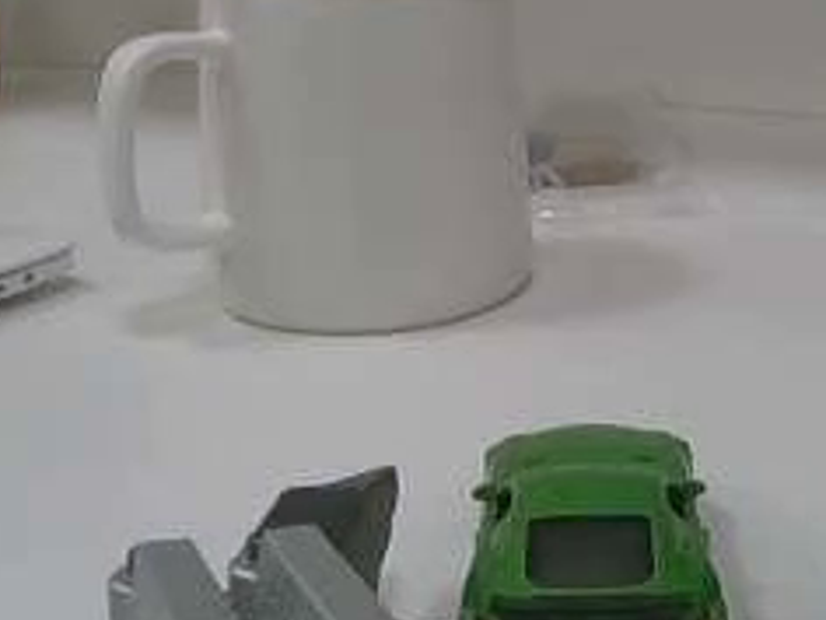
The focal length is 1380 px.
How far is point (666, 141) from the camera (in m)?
0.529
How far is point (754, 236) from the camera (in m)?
0.439
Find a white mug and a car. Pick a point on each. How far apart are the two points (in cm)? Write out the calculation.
White mug: at (341, 134), depth ≈ 34.3 cm
Car: at (593, 527), depth ≈ 20.5 cm
Offset across the image ≈ 8.9 cm
Depth offset = 34.3 - 20.5 = 13.8 cm
Distance = √(offset across the image² + depth offset²) = √(8.9² + 13.8²) = 16.4 cm
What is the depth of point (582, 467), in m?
0.218
